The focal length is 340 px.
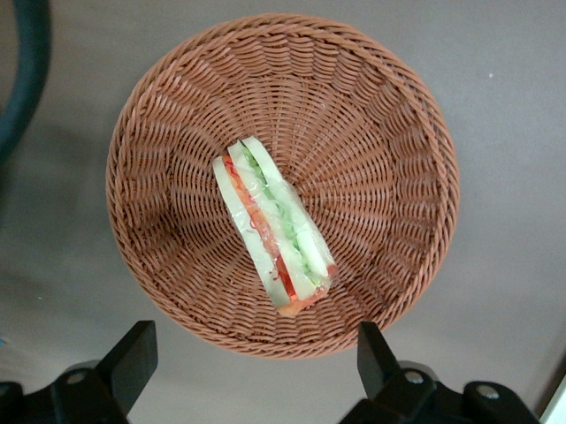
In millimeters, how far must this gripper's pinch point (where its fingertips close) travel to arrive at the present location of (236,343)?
174

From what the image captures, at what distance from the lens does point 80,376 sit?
10.5 cm

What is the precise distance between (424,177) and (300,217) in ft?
0.373

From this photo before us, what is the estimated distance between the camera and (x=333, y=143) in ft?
1.000

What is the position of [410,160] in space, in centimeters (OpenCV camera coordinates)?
(10.6, -4.8, 29.0)

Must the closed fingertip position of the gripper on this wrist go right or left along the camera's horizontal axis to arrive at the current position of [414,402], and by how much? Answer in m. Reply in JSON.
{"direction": "right", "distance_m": 0.047}

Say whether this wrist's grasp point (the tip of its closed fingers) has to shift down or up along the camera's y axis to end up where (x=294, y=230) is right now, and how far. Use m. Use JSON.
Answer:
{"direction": "up", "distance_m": 0.042}

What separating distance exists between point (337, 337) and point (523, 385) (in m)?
0.238

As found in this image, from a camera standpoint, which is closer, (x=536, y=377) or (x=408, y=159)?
(x=408, y=159)

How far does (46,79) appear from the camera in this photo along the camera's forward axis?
322 millimetres

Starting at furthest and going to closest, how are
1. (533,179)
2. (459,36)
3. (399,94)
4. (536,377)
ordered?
(536,377) → (533,179) → (459,36) → (399,94)

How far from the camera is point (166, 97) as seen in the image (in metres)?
0.281

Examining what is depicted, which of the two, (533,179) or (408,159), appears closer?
(408,159)

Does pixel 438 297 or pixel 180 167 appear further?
pixel 438 297

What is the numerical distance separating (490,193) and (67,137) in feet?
1.358

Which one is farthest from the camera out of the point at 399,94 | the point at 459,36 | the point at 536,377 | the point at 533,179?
the point at 536,377

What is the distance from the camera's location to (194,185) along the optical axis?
0.328 m

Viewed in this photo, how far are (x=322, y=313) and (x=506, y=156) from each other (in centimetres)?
22.7

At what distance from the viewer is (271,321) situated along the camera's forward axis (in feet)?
1.121

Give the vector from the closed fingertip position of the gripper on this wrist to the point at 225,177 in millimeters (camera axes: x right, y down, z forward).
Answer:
(-37, -85, 118)

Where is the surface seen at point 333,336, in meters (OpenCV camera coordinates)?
(0.045, 0.112, 0.320)

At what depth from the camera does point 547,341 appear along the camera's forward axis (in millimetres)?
362

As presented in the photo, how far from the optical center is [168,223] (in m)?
0.340

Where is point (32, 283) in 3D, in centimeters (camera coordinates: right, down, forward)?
(-28.5, 7.5, 38.3)

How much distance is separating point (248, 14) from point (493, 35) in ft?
0.687

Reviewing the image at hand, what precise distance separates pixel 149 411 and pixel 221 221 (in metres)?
0.274

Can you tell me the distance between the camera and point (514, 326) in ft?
1.181
